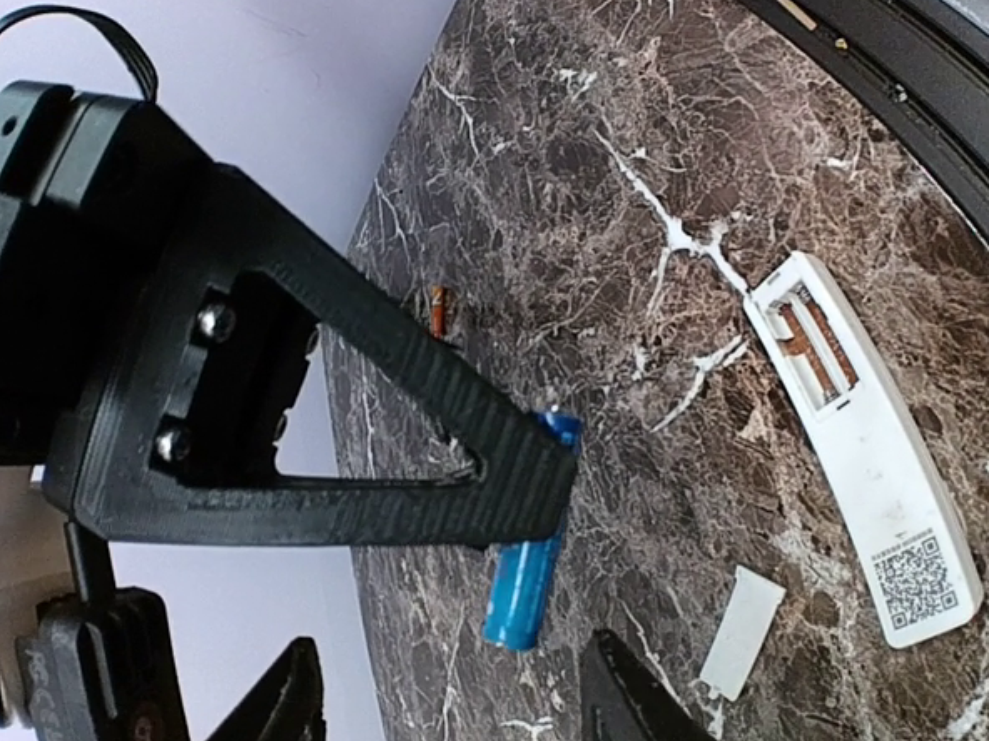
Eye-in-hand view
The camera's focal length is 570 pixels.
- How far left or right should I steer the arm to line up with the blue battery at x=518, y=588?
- 1.1 centimetres to the right.
